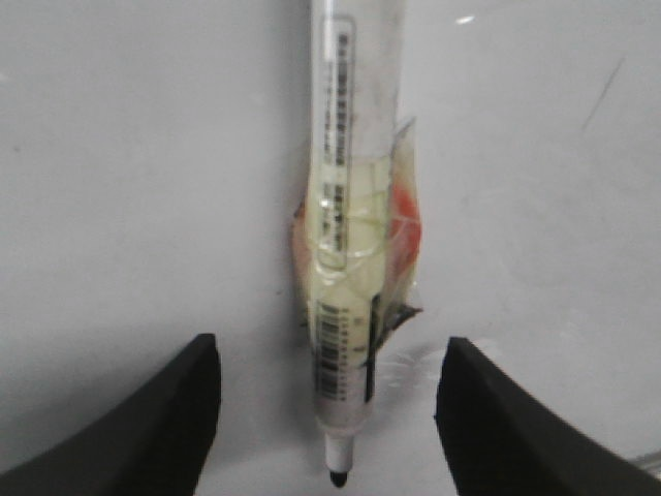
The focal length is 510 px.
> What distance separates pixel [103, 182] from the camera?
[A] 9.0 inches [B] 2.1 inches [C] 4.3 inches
C
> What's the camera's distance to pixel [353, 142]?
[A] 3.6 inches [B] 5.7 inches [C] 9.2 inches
A
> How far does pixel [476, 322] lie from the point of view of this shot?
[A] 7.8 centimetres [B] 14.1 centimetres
B
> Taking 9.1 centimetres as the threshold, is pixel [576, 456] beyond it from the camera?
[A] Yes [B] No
B
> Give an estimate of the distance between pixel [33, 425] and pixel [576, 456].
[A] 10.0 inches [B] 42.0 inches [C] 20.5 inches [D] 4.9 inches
D
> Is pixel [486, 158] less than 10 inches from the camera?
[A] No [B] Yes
B
